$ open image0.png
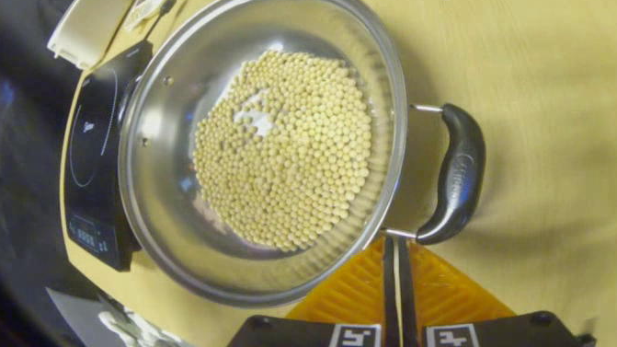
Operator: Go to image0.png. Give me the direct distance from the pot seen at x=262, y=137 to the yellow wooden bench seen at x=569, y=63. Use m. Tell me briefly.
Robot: It's about 0.288m.
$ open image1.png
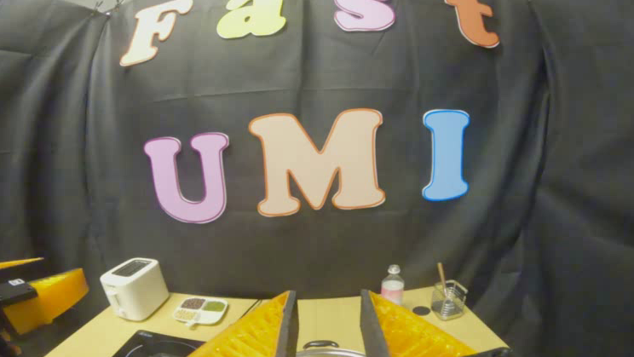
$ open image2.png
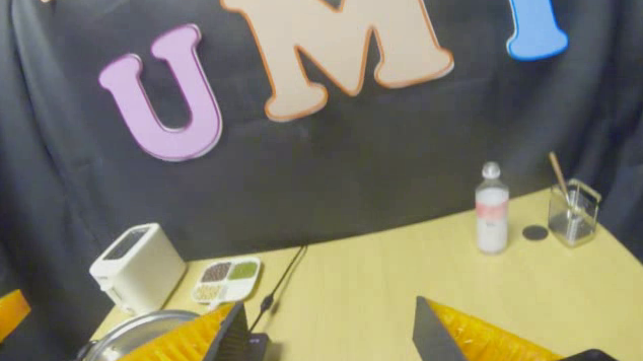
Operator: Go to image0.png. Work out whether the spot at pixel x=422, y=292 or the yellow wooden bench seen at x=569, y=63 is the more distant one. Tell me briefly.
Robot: The yellow wooden bench seen at x=569, y=63 is more distant.
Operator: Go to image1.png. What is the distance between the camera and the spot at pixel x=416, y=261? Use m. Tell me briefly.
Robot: I'd say 0.844m.
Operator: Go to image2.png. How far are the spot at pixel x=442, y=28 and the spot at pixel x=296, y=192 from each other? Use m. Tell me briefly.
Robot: 0.483m
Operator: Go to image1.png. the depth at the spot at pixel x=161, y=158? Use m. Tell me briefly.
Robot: About 0.735m from the camera.
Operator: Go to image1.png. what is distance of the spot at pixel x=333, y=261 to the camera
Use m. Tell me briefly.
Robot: Depth: 0.817m.
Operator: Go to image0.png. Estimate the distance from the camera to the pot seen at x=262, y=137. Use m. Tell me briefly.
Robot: Looks like 0.273m.
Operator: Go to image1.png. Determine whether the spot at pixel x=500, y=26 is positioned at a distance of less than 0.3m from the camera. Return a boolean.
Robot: false
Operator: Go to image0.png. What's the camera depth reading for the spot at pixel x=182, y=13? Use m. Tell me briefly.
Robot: Its depth is about 0.411m.
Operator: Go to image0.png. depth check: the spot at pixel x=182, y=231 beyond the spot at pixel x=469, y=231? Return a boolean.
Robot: true
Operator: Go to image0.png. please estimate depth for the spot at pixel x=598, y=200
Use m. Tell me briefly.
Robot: I'd say 0.139m.
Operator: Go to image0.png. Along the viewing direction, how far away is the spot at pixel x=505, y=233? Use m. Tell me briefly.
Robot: About 0.172m.
